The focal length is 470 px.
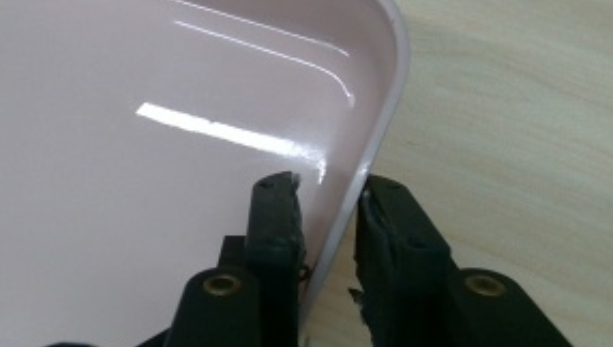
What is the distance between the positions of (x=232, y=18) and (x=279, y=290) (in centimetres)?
13.9

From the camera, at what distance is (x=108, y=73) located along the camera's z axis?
193 millimetres

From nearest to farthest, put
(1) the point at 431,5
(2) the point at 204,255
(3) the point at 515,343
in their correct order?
(3) the point at 515,343 → (2) the point at 204,255 → (1) the point at 431,5

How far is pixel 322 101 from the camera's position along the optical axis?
18.3 cm

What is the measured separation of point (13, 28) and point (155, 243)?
11.6 centimetres

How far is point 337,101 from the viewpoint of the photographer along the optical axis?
0.598ft

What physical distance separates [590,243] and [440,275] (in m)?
0.135

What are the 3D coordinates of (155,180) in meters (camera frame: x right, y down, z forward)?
(-0.061, 0.003, 0.185)

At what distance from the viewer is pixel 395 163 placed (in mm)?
199

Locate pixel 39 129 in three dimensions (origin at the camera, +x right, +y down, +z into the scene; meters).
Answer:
(-0.113, -0.019, 0.192)

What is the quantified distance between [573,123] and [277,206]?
14.6 cm

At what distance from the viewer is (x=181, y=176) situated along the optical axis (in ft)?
0.606

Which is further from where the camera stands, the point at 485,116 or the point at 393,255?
the point at 485,116

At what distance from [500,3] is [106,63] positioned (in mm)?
169

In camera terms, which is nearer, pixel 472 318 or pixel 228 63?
pixel 472 318

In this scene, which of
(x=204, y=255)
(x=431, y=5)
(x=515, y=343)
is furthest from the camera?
(x=431, y=5)

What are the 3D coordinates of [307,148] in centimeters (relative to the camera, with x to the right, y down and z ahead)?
(0.0, -0.9, 18.1)

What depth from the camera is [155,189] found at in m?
0.185

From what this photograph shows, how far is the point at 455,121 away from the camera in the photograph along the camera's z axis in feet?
0.648

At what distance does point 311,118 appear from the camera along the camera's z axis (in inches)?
7.20

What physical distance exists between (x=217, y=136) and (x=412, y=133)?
0.267 ft

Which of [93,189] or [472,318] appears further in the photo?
[93,189]

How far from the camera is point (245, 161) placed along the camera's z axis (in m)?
0.183
